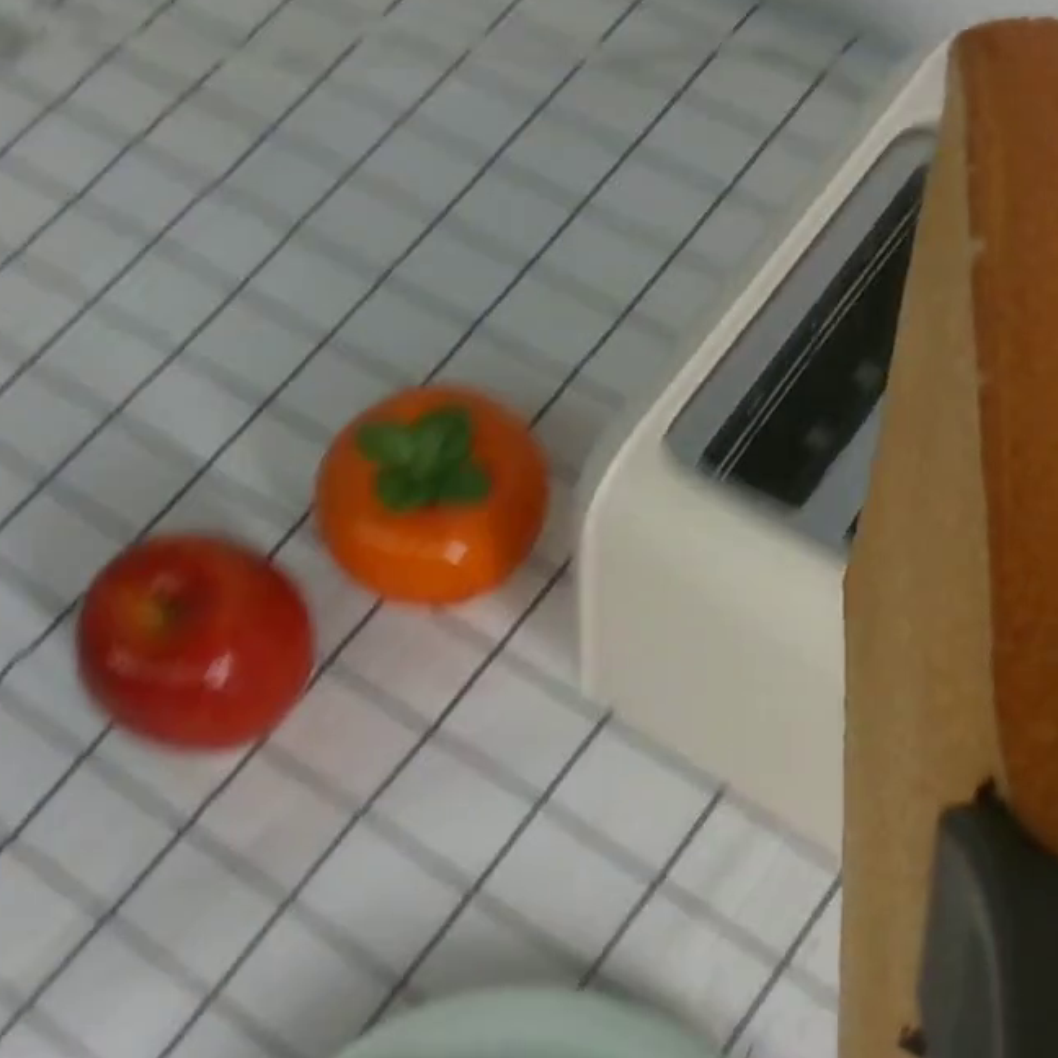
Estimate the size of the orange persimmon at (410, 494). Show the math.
Physical span ~ 8.4 cm
Edge pixels: (315, 494), (547, 494)
Span in pixels = 547 - 315 = 232 px
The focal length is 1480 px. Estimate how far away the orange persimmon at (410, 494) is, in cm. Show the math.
Depth = focal length * physical span / span in pixels = 1480 * 8.4 / 232 = 53.6 cm
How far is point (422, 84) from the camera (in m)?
0.69
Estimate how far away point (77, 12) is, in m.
0.74
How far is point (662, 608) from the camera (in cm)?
39.8
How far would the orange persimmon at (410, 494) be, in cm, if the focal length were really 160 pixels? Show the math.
Depth = focal length * physical span / span in pixels = 160 * 8.4 / 232 = 5.8 cm
